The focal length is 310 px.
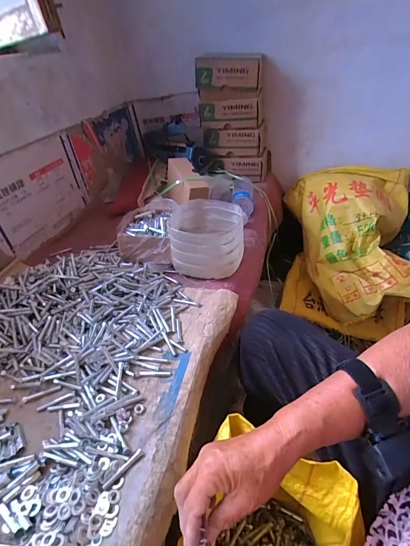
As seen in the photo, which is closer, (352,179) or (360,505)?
(360,505)

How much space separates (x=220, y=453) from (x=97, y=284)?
42.4 centimetres

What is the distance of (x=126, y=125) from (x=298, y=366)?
3.319 feet

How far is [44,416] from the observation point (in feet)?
1.517

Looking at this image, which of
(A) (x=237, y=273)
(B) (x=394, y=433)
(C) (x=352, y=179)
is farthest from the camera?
(C) (x=352, y=179)

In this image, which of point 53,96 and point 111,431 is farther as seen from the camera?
point 53,96

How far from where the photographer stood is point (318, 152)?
109.8 cm

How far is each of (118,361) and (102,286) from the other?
17.4 centimetres

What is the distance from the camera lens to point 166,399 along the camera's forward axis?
1.509 ft

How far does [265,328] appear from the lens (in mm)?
510

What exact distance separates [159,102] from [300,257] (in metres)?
0.728

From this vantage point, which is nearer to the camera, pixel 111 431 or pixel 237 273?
pixel 111 431

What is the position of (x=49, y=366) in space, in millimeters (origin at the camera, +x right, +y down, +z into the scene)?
(-256, 155, 517)

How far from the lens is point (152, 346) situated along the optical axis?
543 millimetres

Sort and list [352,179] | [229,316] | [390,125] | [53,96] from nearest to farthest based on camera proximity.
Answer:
[229,316], [53,96], [352,179], [390,125]

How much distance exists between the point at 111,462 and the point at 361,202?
868 mm

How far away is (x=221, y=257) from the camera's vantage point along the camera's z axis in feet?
2.067

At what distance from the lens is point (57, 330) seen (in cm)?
56.1

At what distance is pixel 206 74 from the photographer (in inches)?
34.10

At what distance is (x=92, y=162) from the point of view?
97.3 cm

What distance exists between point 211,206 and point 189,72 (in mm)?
483

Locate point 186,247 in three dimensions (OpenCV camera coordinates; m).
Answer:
(-0.036, -0.051, 0.628)

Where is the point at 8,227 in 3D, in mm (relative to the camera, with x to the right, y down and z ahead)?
(-458, -106, 732)
